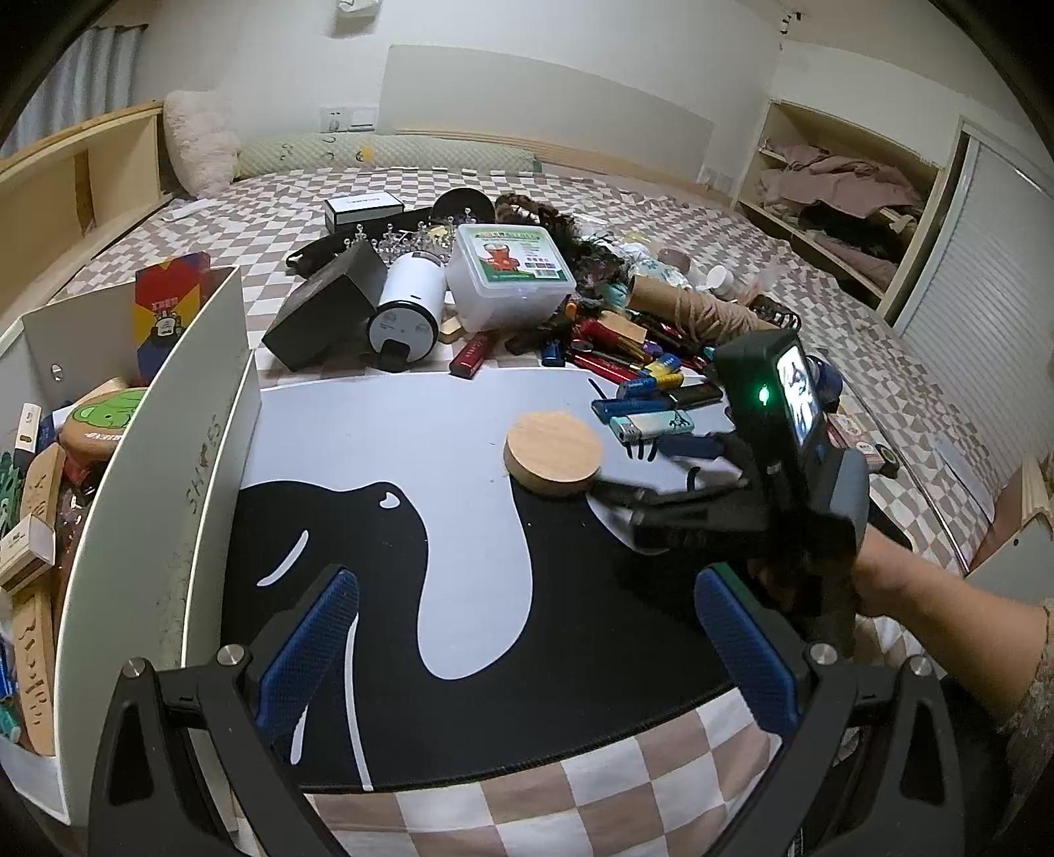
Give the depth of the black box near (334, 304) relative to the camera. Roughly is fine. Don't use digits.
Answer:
twenty-eight centimetres
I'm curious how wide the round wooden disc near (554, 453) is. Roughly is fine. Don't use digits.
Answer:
seven centimetres
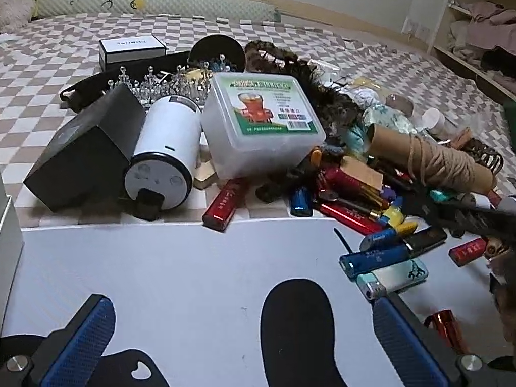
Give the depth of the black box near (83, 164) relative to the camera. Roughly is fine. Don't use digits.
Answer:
twenty-three centimetres
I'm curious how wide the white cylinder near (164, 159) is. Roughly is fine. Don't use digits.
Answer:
five centimetres
